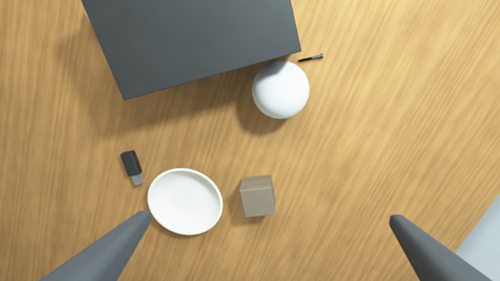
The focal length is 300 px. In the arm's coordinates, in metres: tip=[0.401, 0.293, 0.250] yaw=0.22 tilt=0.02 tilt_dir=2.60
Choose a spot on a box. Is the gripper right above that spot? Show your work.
Box: at (188, 38)
Where the gripper would land: (273, 114)
Gap right in the image ≈ -0.080 m
Gap up in the image ≈ 0.079 m
Image right, in the arm's axes = (cos(yaw), sin(yaw)) = (cos(0.22), sin(0.22)) = (0.976, 0.218)
Image up, in the arm's axes = (-sin(yaw), cos(yaw)) = (-0.218, 0.976)
Move = gap right · image right + gap up · image up = -0.080 · (0.976, 0.218) + 0.079 · (-0.218, 0.976) = (-0.095, 0.060) m
Target = tip + move = (0.401, 0.293) + (-0.095, 0.060) = (0.306, 0.353) m
Length of the move = √((-0.095)² + 0.060²) = 0.112 m
Lined up (within 0.02 m)? 0.112 ≥ 0.02, so no
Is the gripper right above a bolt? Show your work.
Bolt: at (312, 58)
Where the gripper would land: (273, 114)
Gap right in the image ≈ 0.045 m
Gap up in the image ≈ 0.060 m
Image right, in the arm's axes = (cos(yaw), sin(yaw)) = (cos(0.22), sin(0.22)) = (0.976, 0.218)
Image up, in the arm's axes = (-sin(yaw), cos(yaw)) = (-0.218, 0.976)
Move = gap right · image right + gap up · image up = 0.045 · (0.976, 0.218) + 0.060 · (-0.218, 0.976) = (0.031, 0.068) m
Target = tip + move = (0.401, 0.293) + (0.031, 0.068) = (0.432, 0.361) m
Length of the move = √(0.031² + 0.068²) = 0.075 m
Lined up (within 0.02 m)? 0.075 ≥ 0.02, so no
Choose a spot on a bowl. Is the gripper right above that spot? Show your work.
Bowl: at (185, 201)
Where the gripper would land: (273, 114)
Gap right in the image ≈ -0.128 m
Gap up in the image ≈ -0.145 m
Image right, in the arm's axes = (cos(yaw), sin(yaw)) = (cos(0.22), sin(0.22)) = (0.976, 0.218)
Image up, in the arm's axes = (-sin(yaw), cos(yaw)) = (-0.218, 0.976)
Move = gap right · image right + gap up · image up = -0.128 · (0.976, 0.218) + (-0.145) · (-0.218, 0.976) = (-0.093, -0.169) m
Target = tip + move = (0.401, 0.293) + (-0.093, -0.169) = (0.308, 0.124) m
Length of the move = √((-0.093)² + (-0.169)²) = 0.193 m
Lined up (within 0.02 m)? 0.193 ≥ 0.02, so no
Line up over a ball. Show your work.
Ball: at (280, 89)
Where the gripper would land: (273, 114)
Gap right in the image ≈ 0.007 m
Gap up in the image ≈ 0.029 m
Image right, in the arm's axes = (cos(yaw), sin(yaw)) = (cos(0.22), sin(0.22)) = (0.976, 0.218)
Image up, in the arm's axes = (-sin(yaw), cos(yaw)) = (-0.218, 0.976)
Move = gap right · image right + gap up · image up = 0.007 · (0.976, 0.218) + 0.029 · (-0.218, 0.976) = (0.001, 0.030) m
Target = tip + move = (0.401, 0.293) + (0.001, 0.030) = (0.402, 0.323) m
Length of the move = √(0.001² + 0.030²) = 0.030 m
Already lined up (within 0.02 m)? 0.030 ≥ 0.02, so no
